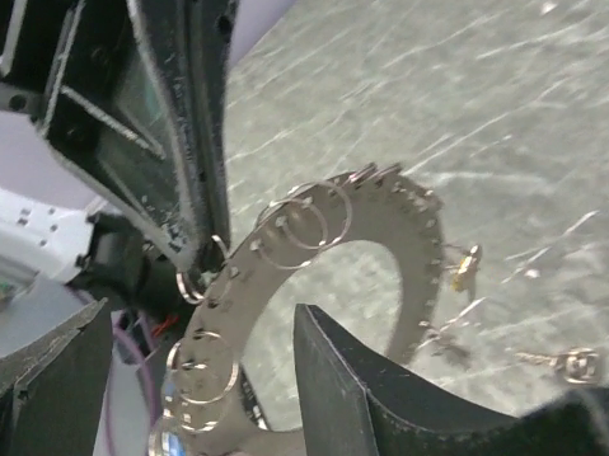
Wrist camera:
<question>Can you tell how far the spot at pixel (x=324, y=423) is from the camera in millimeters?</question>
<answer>99</answer>
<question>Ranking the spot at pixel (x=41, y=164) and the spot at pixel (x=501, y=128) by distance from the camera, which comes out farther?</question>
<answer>spot at pixel (x=41, y=164)</answer>
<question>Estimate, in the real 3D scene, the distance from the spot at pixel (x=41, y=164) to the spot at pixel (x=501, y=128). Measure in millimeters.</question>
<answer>618</answer>
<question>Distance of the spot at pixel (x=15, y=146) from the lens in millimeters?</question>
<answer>737</answer>
